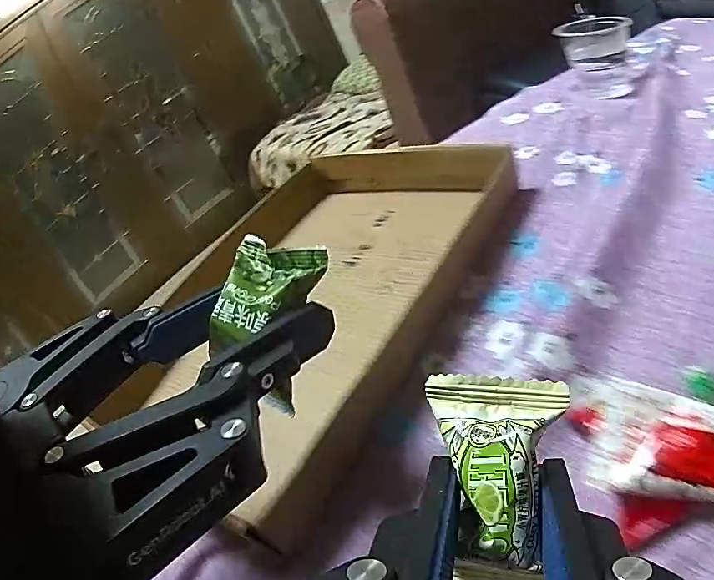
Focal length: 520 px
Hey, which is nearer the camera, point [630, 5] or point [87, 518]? point [87, 518]
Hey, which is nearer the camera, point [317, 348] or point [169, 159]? point [317, 348]
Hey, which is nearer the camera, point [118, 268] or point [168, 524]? point [168, 524]
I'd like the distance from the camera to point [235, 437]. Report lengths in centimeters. 12.4 cm
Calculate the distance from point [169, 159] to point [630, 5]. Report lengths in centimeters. 260.8 cm
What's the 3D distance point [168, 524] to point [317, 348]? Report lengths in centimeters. 9.0 cm
